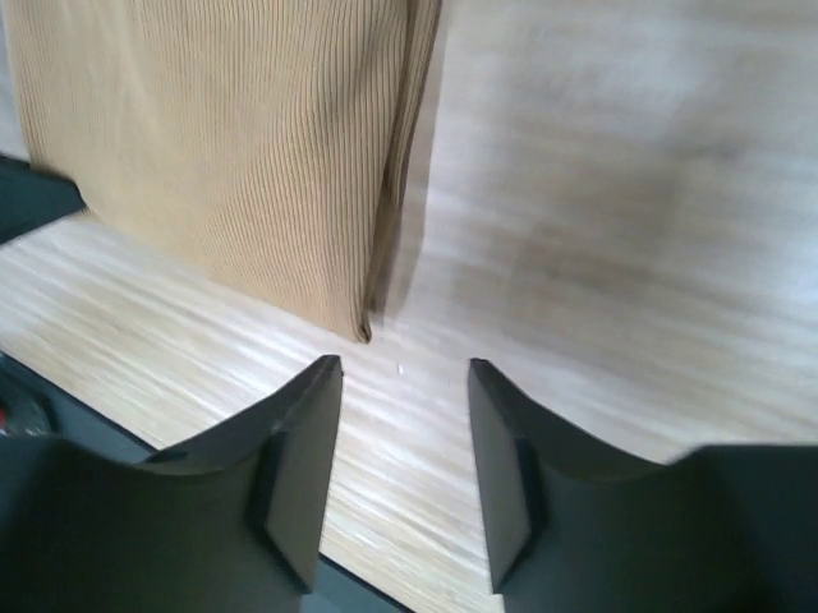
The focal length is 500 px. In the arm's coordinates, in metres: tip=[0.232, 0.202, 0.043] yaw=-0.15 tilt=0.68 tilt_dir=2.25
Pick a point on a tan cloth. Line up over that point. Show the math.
Tan cloth: at (234, 133)
Going straight down, the gripper lands at: (447, 327)
Error right in the image ≈ -0.080 m
Error up in the image ≈ 0.060 m
Image right, in the arm's axes = (cos(yaw), sin(yaw)) = (cos(-0.15), sin(-0.15)) = (0.989, -0.149)
Image up, in the arm's axes = (-sin(yaw), cos(yaw)) = (0.149, 0.989)
Move = error right × image right + error up × image up = -0.080 × (0.989, -0.149) + 0.060 × (0.149, 0.989) = (-0.070, 0.071) m
New position = tip + move = (0.232, 0.202) + (-0.070, 0.071) = (0.162, 0.273) m
Distance to move = √((-0.070)² + 0.071²) = 0.100 m
Lined up before moving (within 0.02 m)? 0.100 ≥ 0.02, so no
